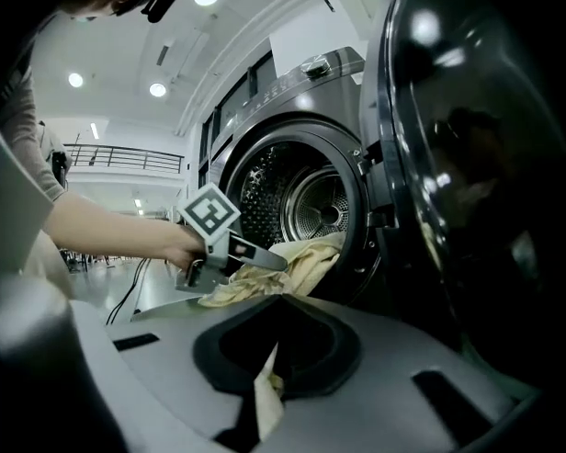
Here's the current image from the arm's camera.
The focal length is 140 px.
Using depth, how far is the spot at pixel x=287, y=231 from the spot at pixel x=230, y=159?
478 mm

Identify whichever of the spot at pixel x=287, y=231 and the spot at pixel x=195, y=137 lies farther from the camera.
the spot at pixel x=195, y=137

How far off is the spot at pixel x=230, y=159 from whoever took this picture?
385 mm

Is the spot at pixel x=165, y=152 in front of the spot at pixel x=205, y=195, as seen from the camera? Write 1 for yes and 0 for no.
0

